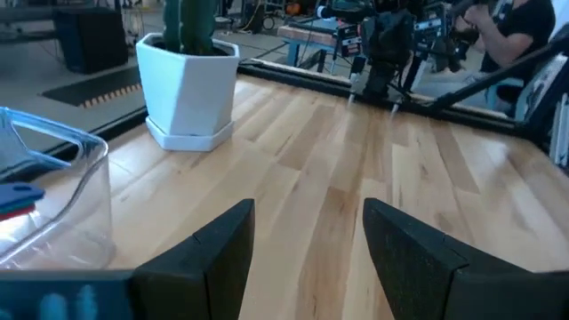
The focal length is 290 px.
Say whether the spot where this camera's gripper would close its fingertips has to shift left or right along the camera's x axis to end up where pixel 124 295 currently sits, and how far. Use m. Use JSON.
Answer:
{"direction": "left", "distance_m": 0.030}

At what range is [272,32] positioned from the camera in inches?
214.33

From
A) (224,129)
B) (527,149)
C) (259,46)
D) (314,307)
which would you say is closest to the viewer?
(314,307)

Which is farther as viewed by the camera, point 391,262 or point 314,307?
point 314,307

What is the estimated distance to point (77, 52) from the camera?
2918 mm

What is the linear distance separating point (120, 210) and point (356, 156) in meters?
0.35

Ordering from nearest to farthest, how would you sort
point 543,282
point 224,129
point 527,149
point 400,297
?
point 543,282, point 400,297, point 224,129, point 527,149

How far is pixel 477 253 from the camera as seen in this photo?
0.07 meters

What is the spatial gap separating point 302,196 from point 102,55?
3.65m

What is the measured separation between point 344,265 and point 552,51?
0.65 m

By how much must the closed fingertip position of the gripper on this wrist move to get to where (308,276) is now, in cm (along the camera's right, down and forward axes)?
(1.0, 8.8, 16.1)

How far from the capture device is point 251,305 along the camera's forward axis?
0.786 feet

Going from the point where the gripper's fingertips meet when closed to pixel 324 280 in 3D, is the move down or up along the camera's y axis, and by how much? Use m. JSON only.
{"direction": "down", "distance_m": 0.091}

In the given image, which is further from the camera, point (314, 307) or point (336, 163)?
point (336, 163)

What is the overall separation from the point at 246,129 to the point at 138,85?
9.275 ft

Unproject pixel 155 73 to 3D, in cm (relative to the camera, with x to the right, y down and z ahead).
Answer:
(-16.7, -11.4, 36.5)

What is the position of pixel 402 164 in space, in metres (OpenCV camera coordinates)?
(0.192, 0.004, 0.477)

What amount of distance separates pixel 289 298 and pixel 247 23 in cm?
547.2

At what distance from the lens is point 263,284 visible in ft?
0.85

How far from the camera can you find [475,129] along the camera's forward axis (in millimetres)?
672

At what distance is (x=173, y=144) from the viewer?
41.4cm

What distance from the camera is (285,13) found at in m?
5.12

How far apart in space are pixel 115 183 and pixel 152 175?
4.2 centimetres

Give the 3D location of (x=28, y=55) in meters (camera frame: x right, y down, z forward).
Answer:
(-2.885, -1.195, 3.182)

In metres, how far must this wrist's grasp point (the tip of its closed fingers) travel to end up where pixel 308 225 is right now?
0.23

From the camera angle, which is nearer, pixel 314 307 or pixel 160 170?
pixel 314 307

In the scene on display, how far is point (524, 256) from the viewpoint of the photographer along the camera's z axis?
33.1 cm
